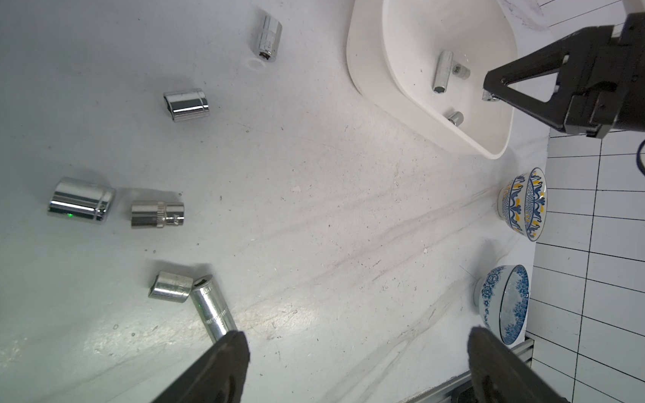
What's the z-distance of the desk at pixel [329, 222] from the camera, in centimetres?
25.0 cm
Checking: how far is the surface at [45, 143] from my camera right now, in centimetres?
14.5 cm
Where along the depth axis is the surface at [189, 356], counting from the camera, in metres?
0.194 m
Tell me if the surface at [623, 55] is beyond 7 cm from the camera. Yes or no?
Yes
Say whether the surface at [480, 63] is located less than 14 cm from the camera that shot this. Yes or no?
No
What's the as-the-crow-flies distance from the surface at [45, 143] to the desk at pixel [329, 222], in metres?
0.189 m
